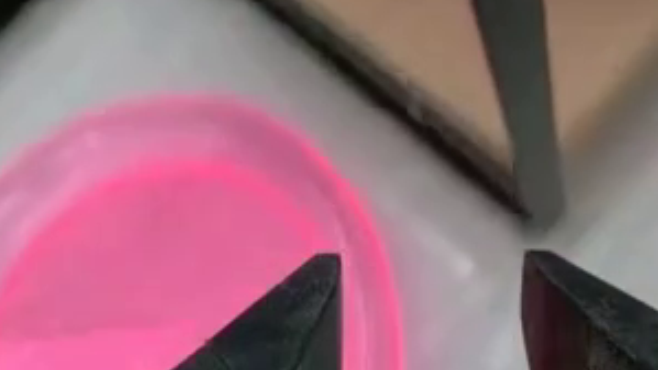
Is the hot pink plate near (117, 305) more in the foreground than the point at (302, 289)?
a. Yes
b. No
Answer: b. No
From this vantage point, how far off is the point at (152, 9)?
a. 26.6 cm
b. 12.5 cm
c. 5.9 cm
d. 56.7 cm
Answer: a. 26.6 cm
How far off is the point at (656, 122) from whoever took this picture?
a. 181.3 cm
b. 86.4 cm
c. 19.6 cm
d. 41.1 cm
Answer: c. 19.6 cm
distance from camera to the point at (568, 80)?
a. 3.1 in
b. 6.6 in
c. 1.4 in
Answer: b. 6.6 in
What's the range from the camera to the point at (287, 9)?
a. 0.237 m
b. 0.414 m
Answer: a. 0.237 m
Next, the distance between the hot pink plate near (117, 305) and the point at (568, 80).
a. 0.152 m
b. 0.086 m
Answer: a. 0.152 m
